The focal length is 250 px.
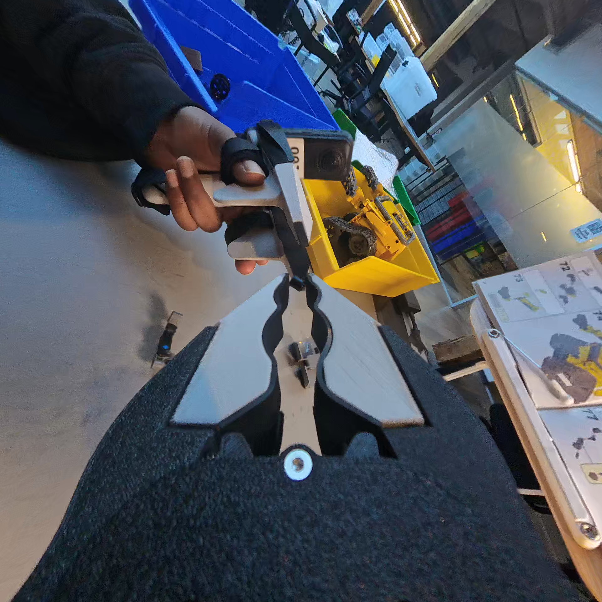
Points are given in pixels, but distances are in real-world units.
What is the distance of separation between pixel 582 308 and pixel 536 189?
4853mm

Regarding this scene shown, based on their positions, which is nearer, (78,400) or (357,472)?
(357,472)

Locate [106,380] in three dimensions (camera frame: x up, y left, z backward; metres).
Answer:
(-0.055, 0.135, -0.176)

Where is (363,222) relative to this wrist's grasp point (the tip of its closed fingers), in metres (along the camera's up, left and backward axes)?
(0.121, -0.108, -0.282)

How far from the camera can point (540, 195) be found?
3623mm

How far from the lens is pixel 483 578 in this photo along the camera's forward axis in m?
0.038

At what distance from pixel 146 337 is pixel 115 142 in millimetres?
198

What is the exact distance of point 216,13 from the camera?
39.6cm

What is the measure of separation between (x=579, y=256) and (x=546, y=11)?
6368 millimetres

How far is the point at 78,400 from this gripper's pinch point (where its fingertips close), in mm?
162

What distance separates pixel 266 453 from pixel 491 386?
401.0cm

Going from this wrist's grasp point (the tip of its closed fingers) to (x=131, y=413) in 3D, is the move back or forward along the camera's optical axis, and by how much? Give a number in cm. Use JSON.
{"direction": "back", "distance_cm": 8.8}

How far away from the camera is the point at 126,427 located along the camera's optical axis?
62 mm

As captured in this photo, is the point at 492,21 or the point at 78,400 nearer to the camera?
the point at 78,400

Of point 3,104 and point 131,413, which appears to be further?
point 3,104

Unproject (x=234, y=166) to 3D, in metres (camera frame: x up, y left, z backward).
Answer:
(0.096, 0.047, -0.180)

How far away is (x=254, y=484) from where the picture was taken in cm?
4.9

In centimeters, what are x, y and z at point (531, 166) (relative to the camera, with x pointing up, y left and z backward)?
(203.4, -349.7, -382.5)

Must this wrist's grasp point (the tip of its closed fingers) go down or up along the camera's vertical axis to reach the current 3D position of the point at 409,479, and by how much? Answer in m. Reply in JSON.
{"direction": "down", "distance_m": 0.049}

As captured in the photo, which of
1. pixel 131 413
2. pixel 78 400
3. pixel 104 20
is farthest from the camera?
pixel 104 20

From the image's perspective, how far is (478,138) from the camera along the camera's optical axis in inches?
181.15

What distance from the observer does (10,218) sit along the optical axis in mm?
178

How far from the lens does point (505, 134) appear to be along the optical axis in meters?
4.273

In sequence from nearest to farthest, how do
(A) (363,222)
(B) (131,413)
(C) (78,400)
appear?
(B) (131,413), (C) (78,400), (A) (363,222)

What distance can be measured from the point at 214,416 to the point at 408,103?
4.604 meters

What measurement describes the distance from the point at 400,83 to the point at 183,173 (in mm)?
4417

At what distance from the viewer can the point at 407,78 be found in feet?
10.784
